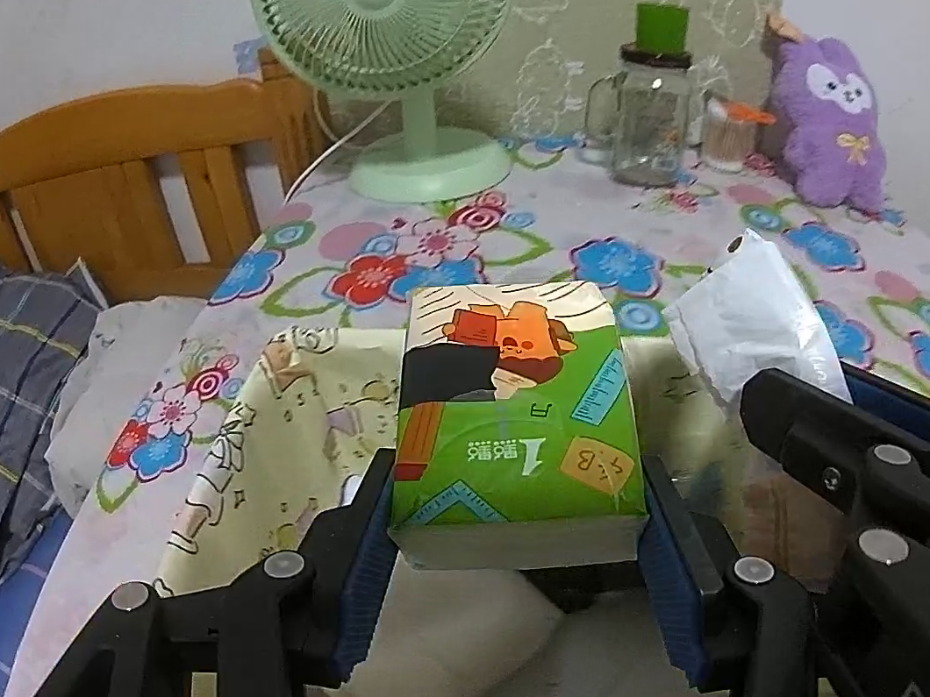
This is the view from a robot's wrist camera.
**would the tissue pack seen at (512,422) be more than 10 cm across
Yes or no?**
No

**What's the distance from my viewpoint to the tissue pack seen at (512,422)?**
4.5 in

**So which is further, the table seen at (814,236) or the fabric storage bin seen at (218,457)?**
The table

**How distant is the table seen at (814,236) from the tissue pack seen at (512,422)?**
18.6 in

